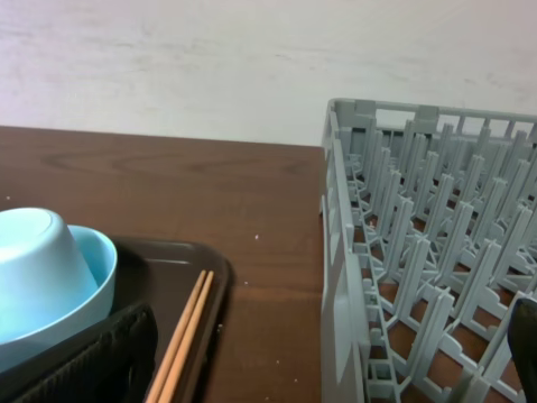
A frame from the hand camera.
Q1. Could you tell me how far to the left or right the brown serving tray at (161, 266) is from the fingers?
Options: left: 0.154 meters | right: 0.154 meters
A1. left: 0.154 meters

Q2. Could you tell me how far to the left or right the small light-blue bowl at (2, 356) is from the fingers?
Options: right: 0.186 meters | left: 0.186 meters
A2. left: 0.186 meters

Q3. Could you tell me how far to the left or right the wooden chopstick at (166, 363) is from the fingers?
Options: right: 0.109 meters | left: 0.109 meters
A3. left: 0.109 meters

Q4. what's the forward distance to the small light-blue bowl from the fingertips along the gripper's axis
Options: 0.374 meters | 0.172 meters | 0.079 meters
A4. 0.079 meters

Q5. From what the wrist cam shows, up or down to be dead-on the small light-blue bowl?
Options: up | down
A5. down

